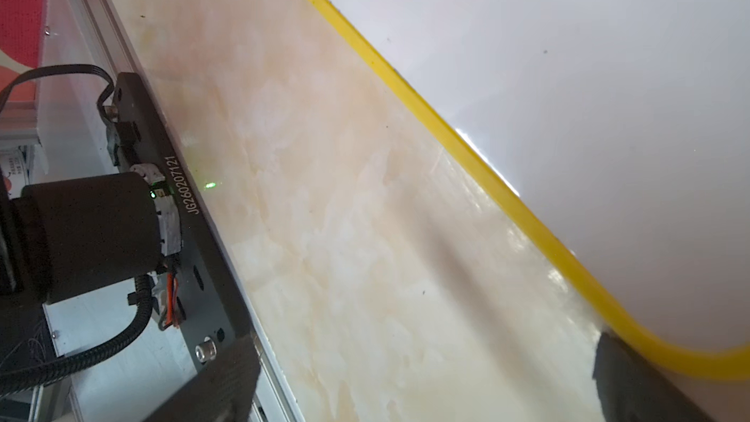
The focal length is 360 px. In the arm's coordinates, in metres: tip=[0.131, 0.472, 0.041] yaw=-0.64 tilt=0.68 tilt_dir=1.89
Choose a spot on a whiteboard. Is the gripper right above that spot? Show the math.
Whiteboard: pixel (657, 20)
Spot straight below the gripper: (472, 315)
Offset right in the image: about 0.048 m
Offset up in the image: about 0.082 m
Image right, in the arm's axes = (cos(yaw), sin(yaw)) = (cos(-0.64), sin(-0.64)) = (0.802, -0.597)
Image up, in the arm's axes = (-sin(yaw), cos(yaw)) = (0.597, 0.802)
Move = offset right * image right + offset up * image up = 0.048 * (0.802, -0.597) + 0.082 * (0.597, 0.802) = (0.087, 0.037) m
Goal = tip + move = (0.131, 0.472) + (0.087, 0.037) = (0.218, 0.509) m
Length of the move = sqrt(0.087^2 + 0.037^2) = 0.095 m
Lined up (within 0.02 m)? 0.095 >= 0.02, so no
